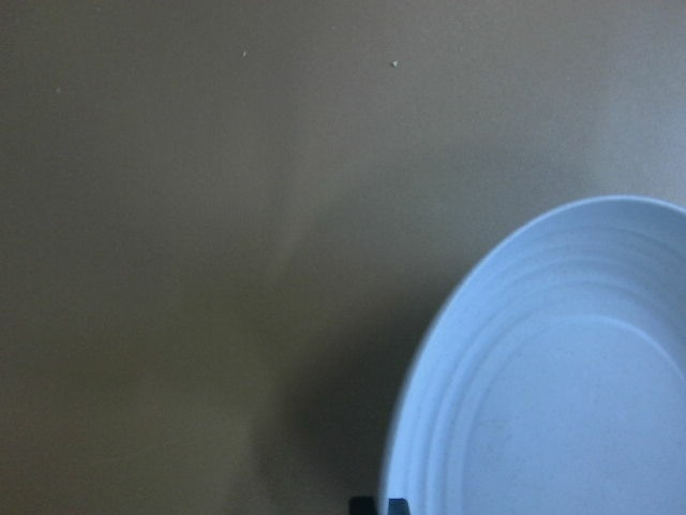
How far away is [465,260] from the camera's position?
0.725 feet

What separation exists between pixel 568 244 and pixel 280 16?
5.69 inches

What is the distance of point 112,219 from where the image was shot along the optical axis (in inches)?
7.03

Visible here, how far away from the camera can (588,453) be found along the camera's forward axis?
0.198 m

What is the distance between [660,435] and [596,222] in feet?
0.316

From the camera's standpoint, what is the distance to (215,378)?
187mm

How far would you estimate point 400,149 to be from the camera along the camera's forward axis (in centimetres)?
21.3

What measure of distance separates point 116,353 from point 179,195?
6.1cm

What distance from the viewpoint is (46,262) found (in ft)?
0.564

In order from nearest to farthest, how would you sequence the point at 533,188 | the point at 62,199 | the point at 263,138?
1. the point at 62,199
2. the point at 263,138
3. the point at 533,188

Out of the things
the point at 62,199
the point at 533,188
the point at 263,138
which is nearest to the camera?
the point at 62,199

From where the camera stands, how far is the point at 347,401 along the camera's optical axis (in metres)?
0.202

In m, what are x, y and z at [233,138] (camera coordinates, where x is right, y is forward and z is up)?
(-0.043, 0.192, 0.047)

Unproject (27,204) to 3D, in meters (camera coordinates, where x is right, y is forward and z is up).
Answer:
(-0.109, 0.171, 0.019)

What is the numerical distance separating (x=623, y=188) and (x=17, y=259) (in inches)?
10.44

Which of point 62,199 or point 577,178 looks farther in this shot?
point 577,178

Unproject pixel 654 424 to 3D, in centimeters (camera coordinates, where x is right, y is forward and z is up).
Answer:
(13.1, 20.9, -6.9)

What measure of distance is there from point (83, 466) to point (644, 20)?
327 mm

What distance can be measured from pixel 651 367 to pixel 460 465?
98mm

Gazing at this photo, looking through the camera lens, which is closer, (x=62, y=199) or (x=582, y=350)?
(x=62, y=199)

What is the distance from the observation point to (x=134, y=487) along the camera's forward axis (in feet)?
0.582

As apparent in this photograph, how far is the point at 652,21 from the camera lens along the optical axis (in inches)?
10.20
